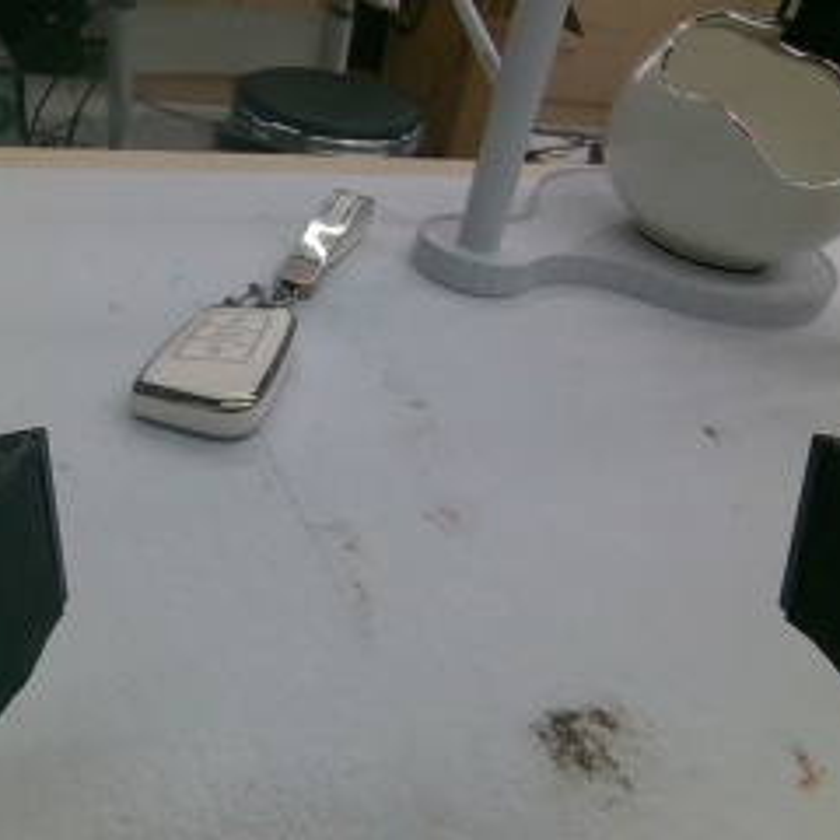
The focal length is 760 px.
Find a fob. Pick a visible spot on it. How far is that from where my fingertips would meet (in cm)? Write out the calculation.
Where the fingertips would meet: pixel (411, 470), depth ~ 11.4 cm
Fob: pixel (204, 390), depth ~ 23.3 cm
Forward = object depth - fingertip depth = 23.3 - 11.4 = 11.9 cm
Right of the fingertips ~ -5.3 cm
Down from the fingertips ~ -1.7 cm
Straight-line distance = sqrt(forward**2 + right**2 + down**2) = sqrt(11.9**2 + (-5.3)**2 + (-1.7)**2) = 13.1 cm
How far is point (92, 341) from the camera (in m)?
0.270
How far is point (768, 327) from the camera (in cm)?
37.2
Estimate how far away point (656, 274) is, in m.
0.368
